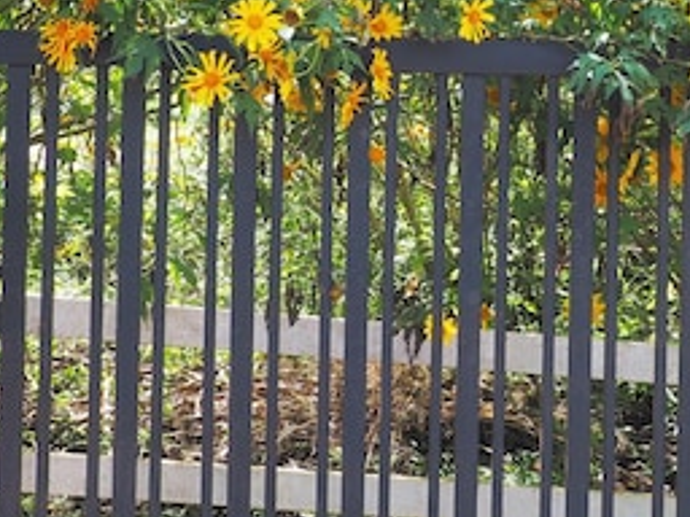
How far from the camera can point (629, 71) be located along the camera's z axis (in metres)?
4.18

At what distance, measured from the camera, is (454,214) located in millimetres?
5888

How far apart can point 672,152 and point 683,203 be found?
0.52ft

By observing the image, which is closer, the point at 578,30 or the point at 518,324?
the point at 578,30

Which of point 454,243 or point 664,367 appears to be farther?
point 454,243

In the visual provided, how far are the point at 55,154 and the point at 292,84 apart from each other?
0.58 meters

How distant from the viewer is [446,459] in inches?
241

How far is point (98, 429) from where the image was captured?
4.61m

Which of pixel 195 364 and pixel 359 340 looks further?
pixel 195 364

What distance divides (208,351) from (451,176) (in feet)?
4.16

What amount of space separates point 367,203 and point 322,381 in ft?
1.23

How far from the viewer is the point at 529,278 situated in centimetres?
555

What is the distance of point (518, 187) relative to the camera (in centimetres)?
500

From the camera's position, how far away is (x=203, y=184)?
6.02 m

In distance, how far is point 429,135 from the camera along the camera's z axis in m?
5.21

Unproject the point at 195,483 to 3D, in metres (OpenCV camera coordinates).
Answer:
(-0.32, 0.48, 4.86)

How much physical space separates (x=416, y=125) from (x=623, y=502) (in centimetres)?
98

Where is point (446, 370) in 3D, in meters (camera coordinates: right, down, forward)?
(0.26, 0.29, 5.80)

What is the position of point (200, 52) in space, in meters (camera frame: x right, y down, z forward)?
(-0.28, -0.40, 4.37)

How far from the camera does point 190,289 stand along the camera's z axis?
5017 millimetres

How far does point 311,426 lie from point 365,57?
178 centimetres
